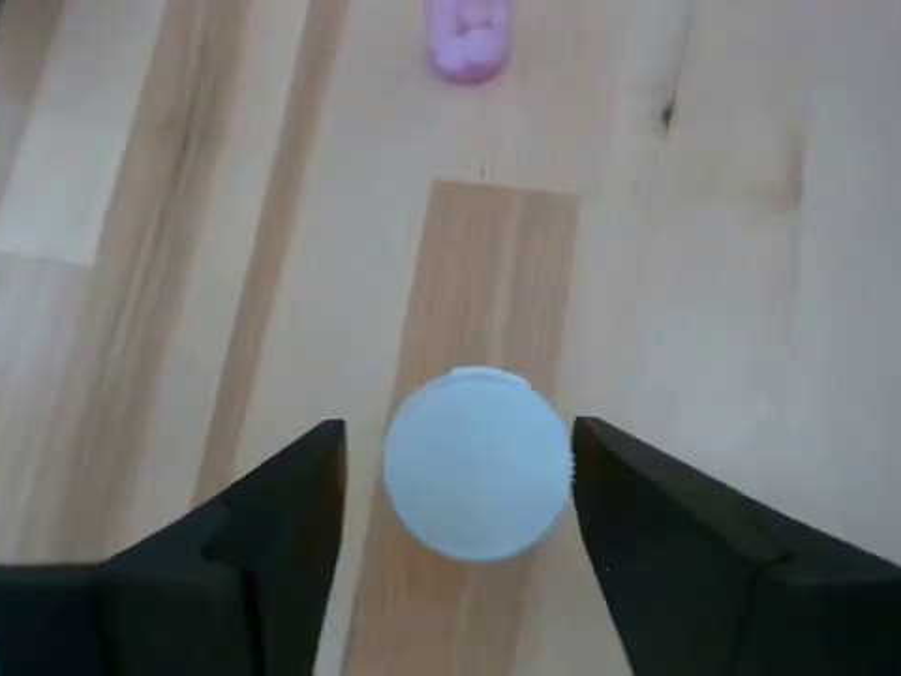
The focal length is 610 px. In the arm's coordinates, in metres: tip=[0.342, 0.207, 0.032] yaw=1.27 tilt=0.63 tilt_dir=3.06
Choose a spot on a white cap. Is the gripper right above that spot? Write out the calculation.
White cap: pixel (477, 447)
Where the gripper would land: (461, 446)
Error right in the picture ~ 0.004 m
Error up in the picture ~ -0.002 m
Picture right, in the arm's axes = (cos(yaw), sin(yaw)) = (cos(1.27), sin(1.27)) = (0.296, 0.955)
Picture up, in the arm's axes = (-sin(yaw), cos(yaw)) = (-0.955, 0.296)
Move = error right * picture right + error up * picture up = 0.004 * (0.296, 0.955) + (-0.002) * (-0.955, 0.296) = (0.003, 0.003) m
Target = tip + move = (0.342, 0.207) + (0.003, 0.003) = (0.345, 0.210) m
Length of the move = sqrt(0.003**2 + 0.003**2) = 0.004 m
Lined up (within 0.02 m)? 0.004 < 0.02, so yes
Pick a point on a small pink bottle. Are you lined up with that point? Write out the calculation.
Small pink bottle: pixel (457, 29)
Where the gripper would land: (461, 446)
Error right in the picture ~ 0.000 m
Error up in the picture ~ 0.114 m
Picture right, in the arm's axes = (cos(yaw), sin(yaw)) = (cos(1.27), sin(1.27)) = (0.296, 0.955)
Picture up, in the arm's axes = (-sin(yaw), cos(yaw)) = (-0.955, 0.296)
Move = error right * picture right + error up * picture up = 0.000 * (0.296, 0.955) + 0.114 * (-0.955, 0.296) = (-0.109, 0.034) m
Target = tip + move = (0.342, 0.207) + (-0.109, 0.034) = (0.233, 0.241) m
Length of the move = sqrt((-0.109)**2 + 0.034**2) = 0.114 m
Lined up (within 0.02 m)? 0.114 >= 0.02, so no
